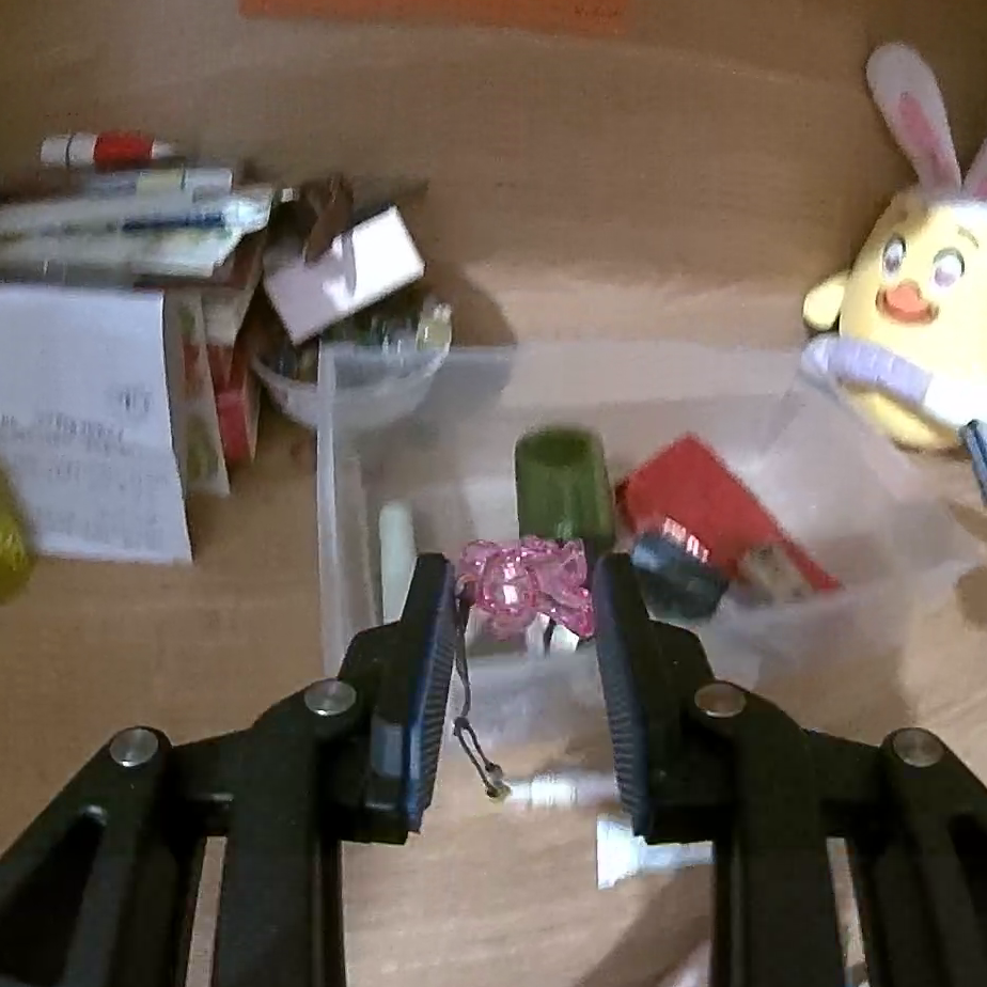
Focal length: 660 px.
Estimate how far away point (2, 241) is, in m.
0.200
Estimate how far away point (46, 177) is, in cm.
26.9
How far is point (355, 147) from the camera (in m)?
0.328
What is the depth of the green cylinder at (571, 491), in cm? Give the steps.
Real size: about 4.1 cm
Edge pixels: (516, 494), (612, 489)
Size in pixels = sqrt((612 - 516)^2 + (494 - 489)^2) = 96 px
Depth = focal length * real size / size in pixels = 660 * 4.1 / 96 = 28.2 cm
